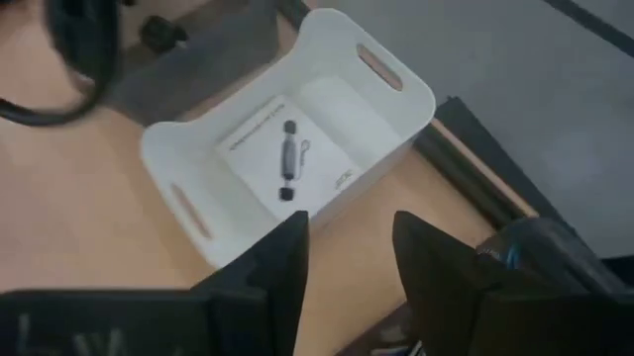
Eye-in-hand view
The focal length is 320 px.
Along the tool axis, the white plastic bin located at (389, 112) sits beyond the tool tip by 7.9 in.
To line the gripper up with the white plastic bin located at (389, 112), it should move 2.3 in right and 0.3 in up.
